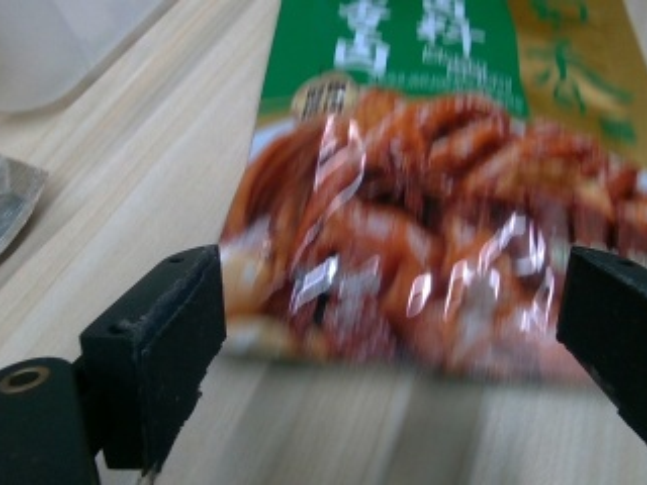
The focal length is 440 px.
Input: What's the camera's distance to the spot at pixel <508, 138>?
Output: Roughly 6.0 in.
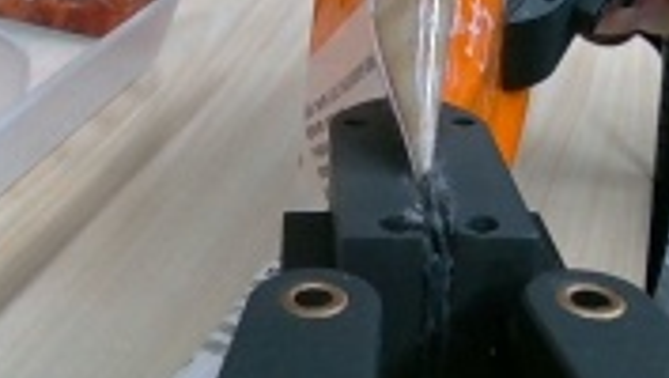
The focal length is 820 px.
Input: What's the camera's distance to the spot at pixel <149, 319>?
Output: Roughly 10.5 in.
